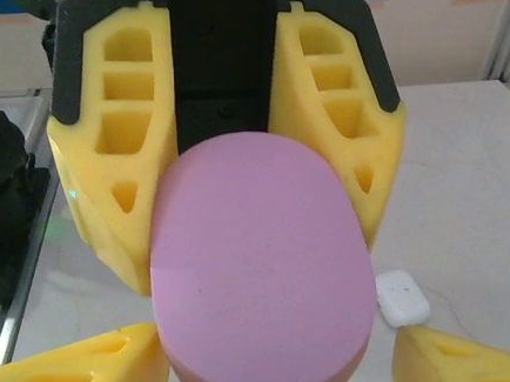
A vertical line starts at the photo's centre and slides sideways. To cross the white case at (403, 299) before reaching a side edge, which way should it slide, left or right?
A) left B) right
B
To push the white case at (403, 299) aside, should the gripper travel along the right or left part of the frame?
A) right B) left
A
